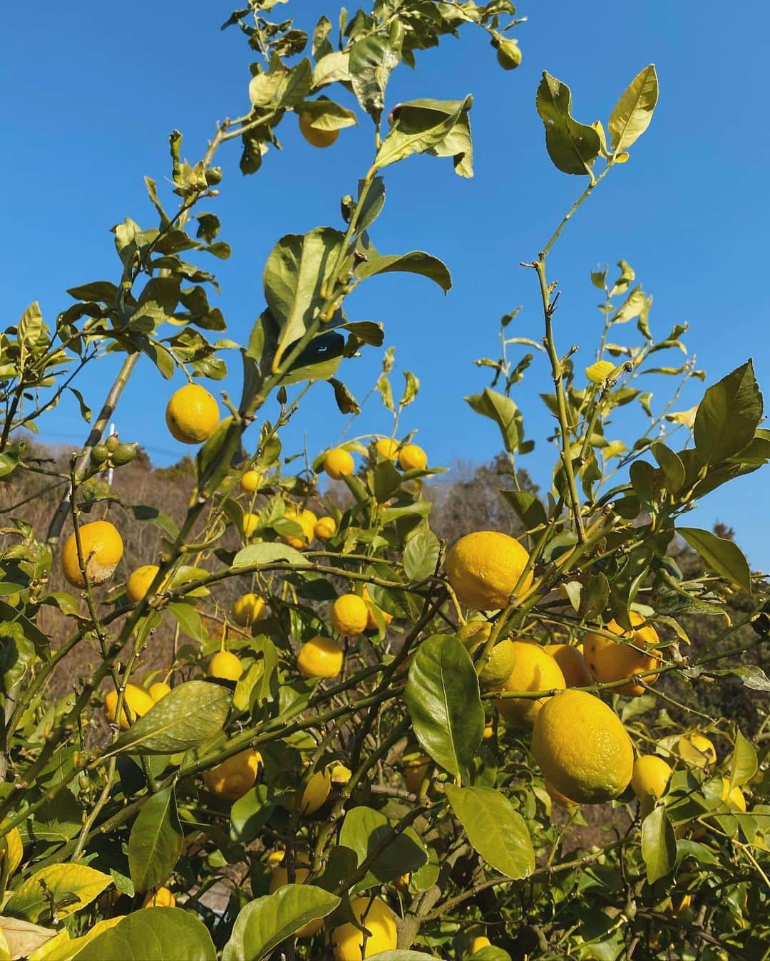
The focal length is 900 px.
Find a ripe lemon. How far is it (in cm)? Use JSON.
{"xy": [582, 748], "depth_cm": 63.6}
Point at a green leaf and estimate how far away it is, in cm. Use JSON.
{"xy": [445, 702], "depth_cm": 58.5}
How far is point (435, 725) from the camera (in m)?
0.585
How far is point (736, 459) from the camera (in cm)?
63.8
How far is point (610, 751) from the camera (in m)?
0.647
